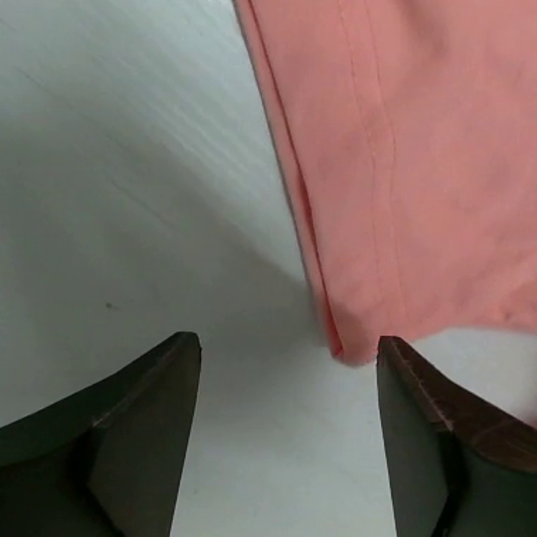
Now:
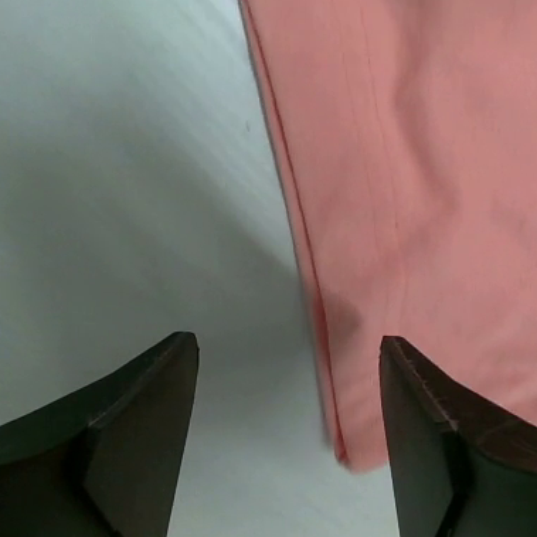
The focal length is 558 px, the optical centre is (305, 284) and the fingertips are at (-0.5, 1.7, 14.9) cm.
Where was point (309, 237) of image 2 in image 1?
[282, 102]
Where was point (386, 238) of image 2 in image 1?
[367, 95]
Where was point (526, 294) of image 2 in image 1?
[528, 157]
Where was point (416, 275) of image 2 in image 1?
[404, 137]
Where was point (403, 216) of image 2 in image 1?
[385, 65]
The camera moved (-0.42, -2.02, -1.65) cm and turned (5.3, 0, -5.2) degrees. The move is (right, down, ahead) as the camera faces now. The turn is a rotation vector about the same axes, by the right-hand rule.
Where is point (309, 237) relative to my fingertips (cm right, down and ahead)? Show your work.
In image 1: (282, 102)
Lens distortion: small
With the camera's turn undone = (282, 102) rotated by (-5.3, 0, 5.2) degrees = (296, 156)
Shift in y = 156 − 237 = -81 px
Pixels from centre = 156 − 284 = -128 px
Depth = (focal length × move down − pixels from centre × move ahead) ÷ shift = (558 × (-2.02) − (-128) × (-1.65)) ÷ (-81) = (-1127.16 − 211.2) ÷ (-81) = -1338.36 ÷ (-81) = 16.5 cm
Right of the camera = (x − centre x) × depth ÷ focal length = (309 − 305) × 16.5 ÷ 558 = 0.1 cm
Down from the camera = (y − centre y) × depth ÷ focal length = (237 − 284) × 16.5 ÷ 558 = -1.4 cm
Offset = (right, down, depth) − fingertips = (0.1, -1.4, 16.5) − (-0.5, 1.7, 14.9) = (0.6, -3.1, 1.6) cm
If I closed now, would that point be between the fingertips? no
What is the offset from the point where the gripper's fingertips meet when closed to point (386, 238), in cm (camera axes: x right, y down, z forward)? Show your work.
In image 1: (367, 95)
Lens distortion: small
With the camera's turn undone = (367, 95) rotated by (-5.3, 0, 5.2) degrees = (380, 157)
Shift in y = 157 − 238 = -81 px
Pixels from centre = 157 − 284 = -127 px
Depth = (focal length × move down − pixels from centre × move ahead) ÷ shift = (558 × (-2.02) − (-127) × (-1.65)) ÷ (-81) = (-1127.16 − 209.55) ÷ (-81) = -1336.71 ÷ (-81) = 16.5 cm
Right of the camera = (x − centre x) × depth ÷ focal length = (386 − 305) × 16.5 ÷ 558 = 2.4 cm
Down from the camera = (y − centre y) × depth ÷ focal length = (238 − 284) × 16.5 ÷ 558 = -1.4 cm
Offset = (right, down, depth) − fingertips = (2.4, -1.4, 16.5) − (-0.5, 1.7, 14.9) = (2.9, -3.1, 1.6) cm
If I closed now, would that point be between the fingertips? no
